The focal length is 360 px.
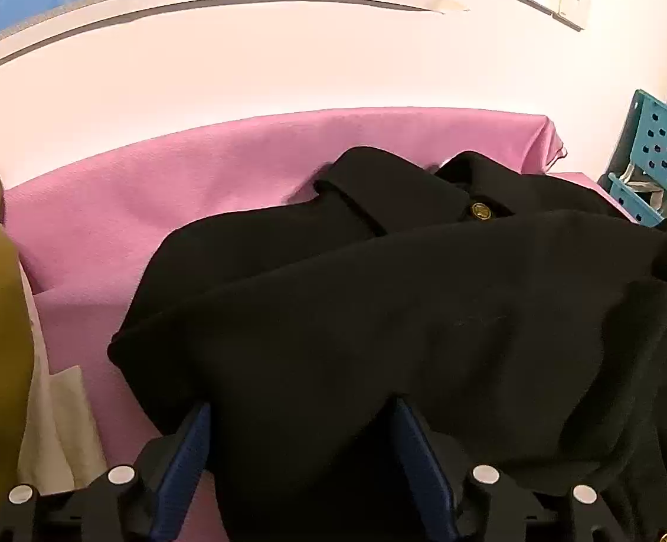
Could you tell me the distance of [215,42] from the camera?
20.6cm

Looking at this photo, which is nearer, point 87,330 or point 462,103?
point 87,330

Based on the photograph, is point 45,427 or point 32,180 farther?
point 32,180

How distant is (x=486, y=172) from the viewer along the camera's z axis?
0.839 feet

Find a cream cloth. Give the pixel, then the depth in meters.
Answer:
(57, 438), 0.098 meters

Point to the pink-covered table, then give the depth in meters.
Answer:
[157,214], 0.247 meters

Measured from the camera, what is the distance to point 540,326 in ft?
0.444

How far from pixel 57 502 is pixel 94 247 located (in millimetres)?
221

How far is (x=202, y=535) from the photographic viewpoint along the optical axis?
96 millimetres

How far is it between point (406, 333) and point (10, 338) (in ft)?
0.468

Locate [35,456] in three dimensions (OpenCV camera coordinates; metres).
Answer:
(-0.105, 0.063, 0.084)

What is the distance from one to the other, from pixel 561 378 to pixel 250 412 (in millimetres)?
124

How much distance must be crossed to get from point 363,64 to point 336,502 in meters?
0.299

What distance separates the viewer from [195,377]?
11.5 cm

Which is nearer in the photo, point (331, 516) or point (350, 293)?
point (331, 516)

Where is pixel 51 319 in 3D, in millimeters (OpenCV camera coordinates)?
(-152, 22, 153)

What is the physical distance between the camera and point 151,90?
0.207 metres

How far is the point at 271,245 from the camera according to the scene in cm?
19.1

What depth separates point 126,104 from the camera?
0.203 m
